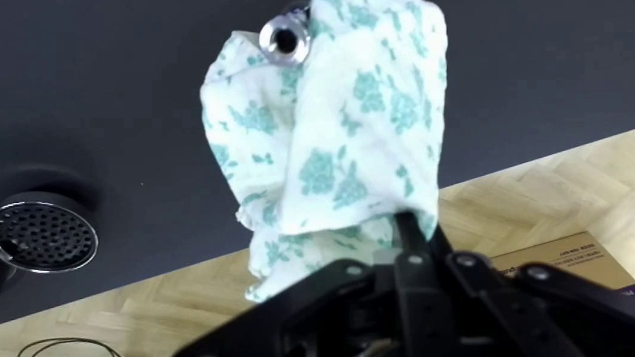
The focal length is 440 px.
Is the surface at (0, 215) or the surface at (552, 263) the nearer one?
the surface at (0, 215)
Where along the depth axis is the surface at (569, 12), counting from the camera?
42.0 cm
How far into the scene is the surface at (192, 192), counting from the camera?
46.1 cm
